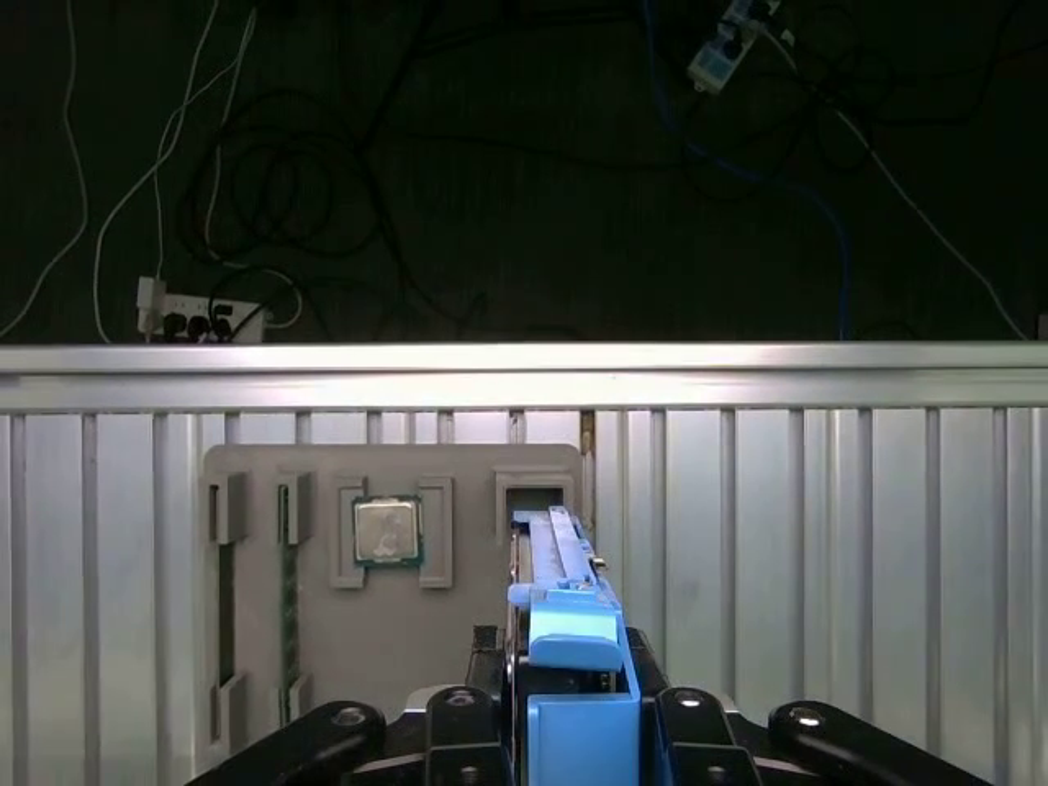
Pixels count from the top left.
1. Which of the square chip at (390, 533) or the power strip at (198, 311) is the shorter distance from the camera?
the square chip
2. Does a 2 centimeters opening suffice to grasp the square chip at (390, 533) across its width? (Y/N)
N
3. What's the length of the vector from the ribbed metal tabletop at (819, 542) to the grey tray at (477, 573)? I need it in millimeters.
196 millimeters
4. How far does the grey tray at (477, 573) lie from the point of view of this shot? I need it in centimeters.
35.4 centimeters
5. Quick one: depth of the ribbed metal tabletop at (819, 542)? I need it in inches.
14.6 inches
